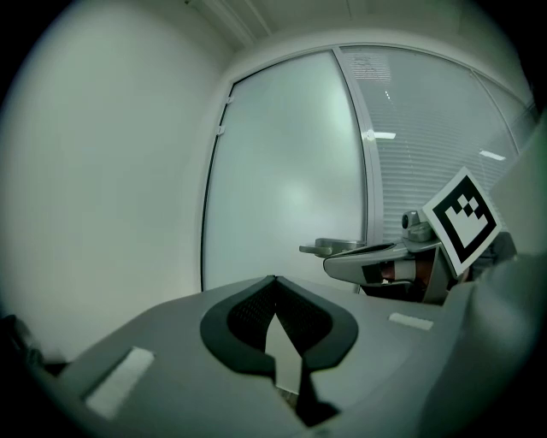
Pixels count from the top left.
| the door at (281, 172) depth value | 56 cm |
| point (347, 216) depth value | 42 cm |
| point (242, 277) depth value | 61 cm |
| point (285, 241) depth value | 52 cm |
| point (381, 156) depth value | 36 cm |
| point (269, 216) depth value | 57 cm |
